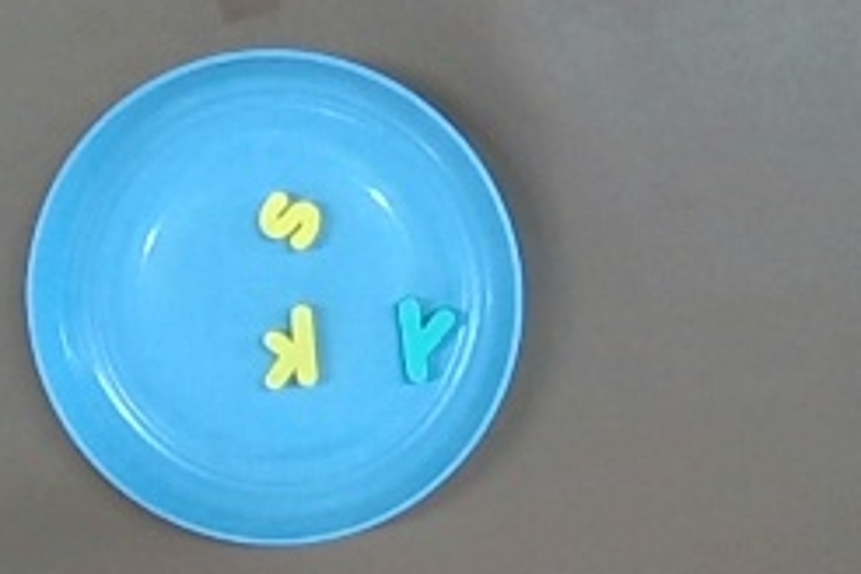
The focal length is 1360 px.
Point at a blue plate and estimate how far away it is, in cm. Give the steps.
Pixel: (267, 215)
Opposite edges: (29, 299), (519, 299)
Span in pixels = 519 - 29 = 490 px
Real span: about 19.6 cm
Distance = focal length * real span / span in pixels = 1360 * 19.6 / 490 = 54.4 cm
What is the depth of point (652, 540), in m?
0.568
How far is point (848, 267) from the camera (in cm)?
55.5
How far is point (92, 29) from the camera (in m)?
0.556
